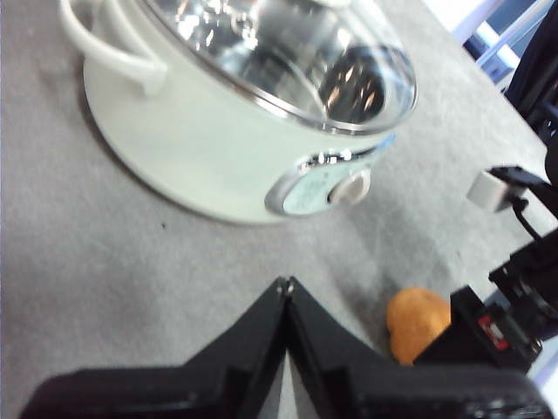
Give me the range from the camera to point (385, 285). Tell me briefly.
=> Point (385, 285) sits 39.6 cm from the camera.
Give the depth of point (105, 194) relative to the camera. Tell me briefly.
=> Point (105, 194) is at a depth of 30.7 cm.
Tell me the distance from the camera to point (431, 98). Tell me briefly.
=> Point (431, 98) sits 68.4 cm from the camera.
